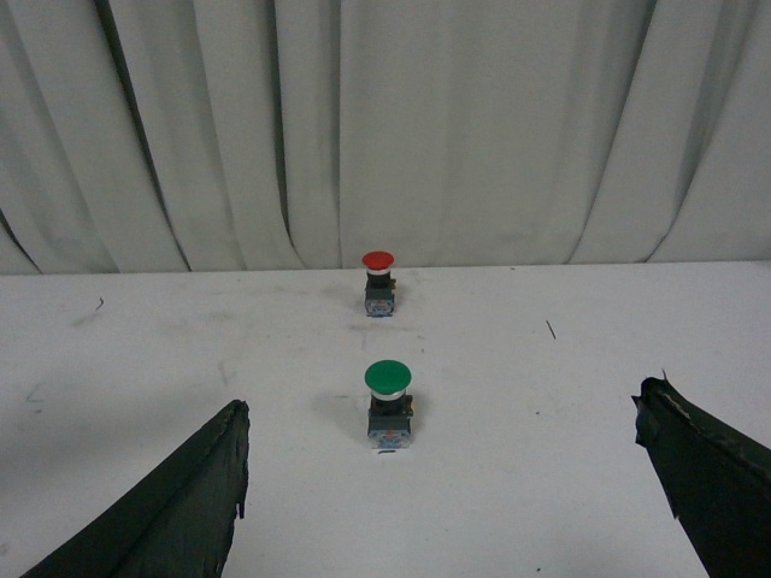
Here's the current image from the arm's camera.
Given the gripper's current pointing direction, how far ahead of the fingertips is the green-capped button? Around 23.0 cm
For alignment with the green-capped button, what lateral step should the arm take? Left: 0.8 cm
